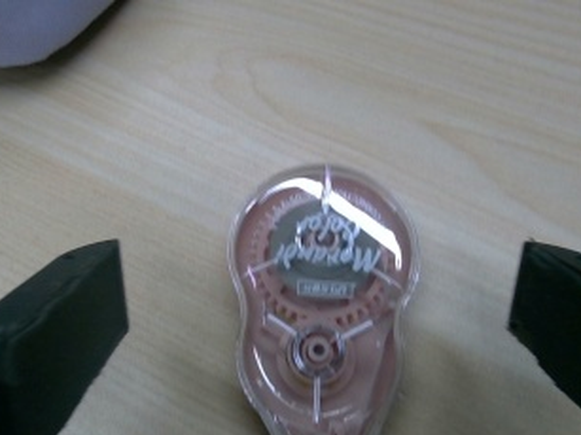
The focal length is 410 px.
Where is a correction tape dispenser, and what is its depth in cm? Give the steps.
Location: (322, 241)
Endpoints: (241, 309), (402, 309)
Apparent size = 402 − 241 = 161 px
Actual size ≈ 4.2 cm
Distance = focal length × actual size / apparent size = 410 × 4.2 / 161 = 10.7 cm
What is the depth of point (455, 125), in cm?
14.6
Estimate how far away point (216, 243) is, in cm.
12.9
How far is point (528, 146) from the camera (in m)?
0.142
